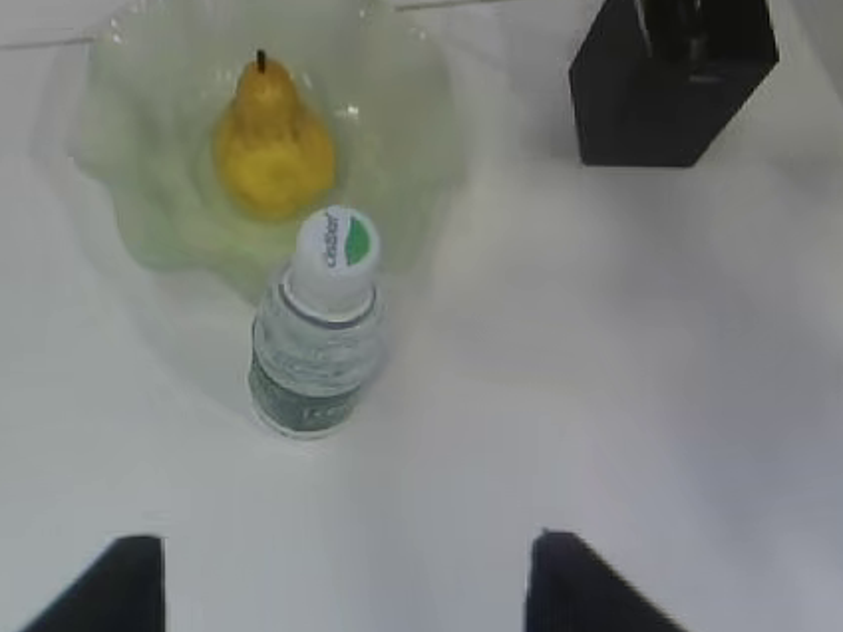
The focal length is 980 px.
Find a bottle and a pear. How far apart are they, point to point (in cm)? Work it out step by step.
Bottle: at (317, 324), depth ~ 41.0 cm
Pear: at (273, 146), depth ~ 52.7 cm
Offset across the image ~ 10.2 cm
Depth offset = 52.7 - 41.0 = 11.7 cm
Total distance = sqrt(offset across the image**2 + depth offset**2) = sqrt(10.2**2 + 11.7**2) = 15.5 cm
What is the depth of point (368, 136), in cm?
60.0
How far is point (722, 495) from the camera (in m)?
0.54
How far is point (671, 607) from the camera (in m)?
0.52
